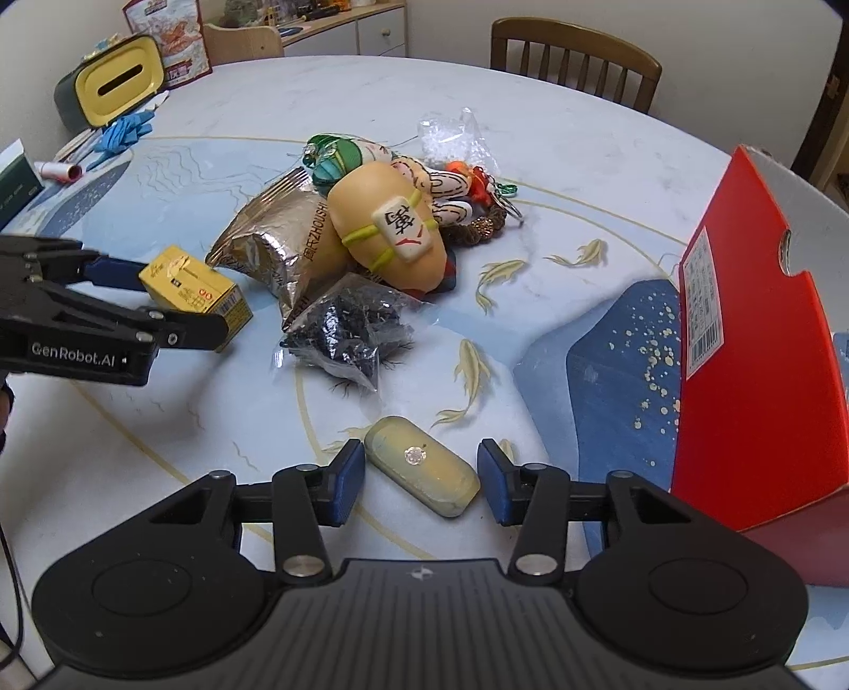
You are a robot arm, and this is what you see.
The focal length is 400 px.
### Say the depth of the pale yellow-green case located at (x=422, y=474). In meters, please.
Roughly 0.153 meters from the viewpoint.

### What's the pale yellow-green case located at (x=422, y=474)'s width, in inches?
Somewhere near 1.0 inches.

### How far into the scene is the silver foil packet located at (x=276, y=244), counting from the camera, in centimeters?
Around 18.8 centimeters.

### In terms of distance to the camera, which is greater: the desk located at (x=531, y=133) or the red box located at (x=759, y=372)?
The more distant is the desk.

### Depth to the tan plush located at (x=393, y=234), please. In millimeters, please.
182 millimeters, roughly.

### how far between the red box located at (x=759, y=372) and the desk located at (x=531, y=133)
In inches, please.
About 12.7 inches, straight-line.

